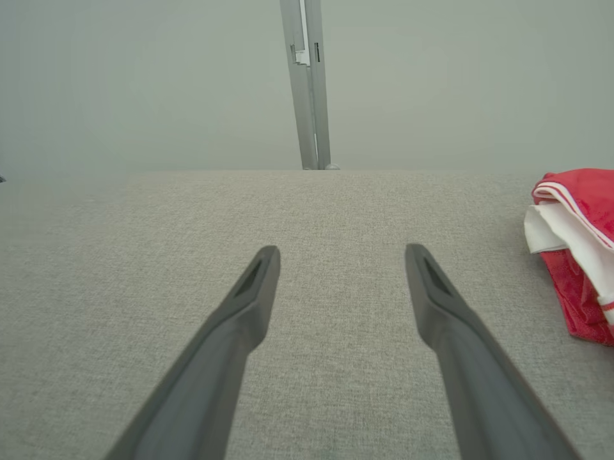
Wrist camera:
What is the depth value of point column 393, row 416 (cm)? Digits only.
16.6

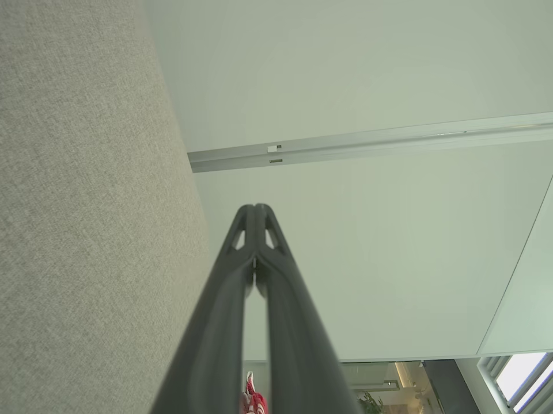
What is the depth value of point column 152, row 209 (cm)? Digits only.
27.2

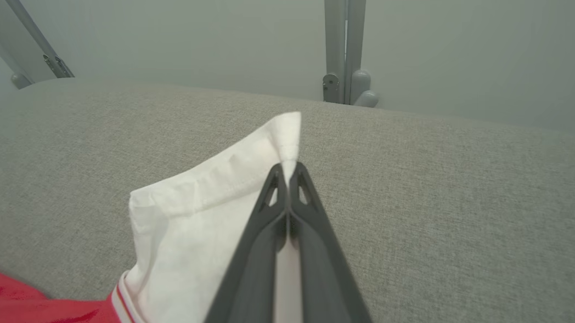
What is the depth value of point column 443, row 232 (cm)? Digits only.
17.6

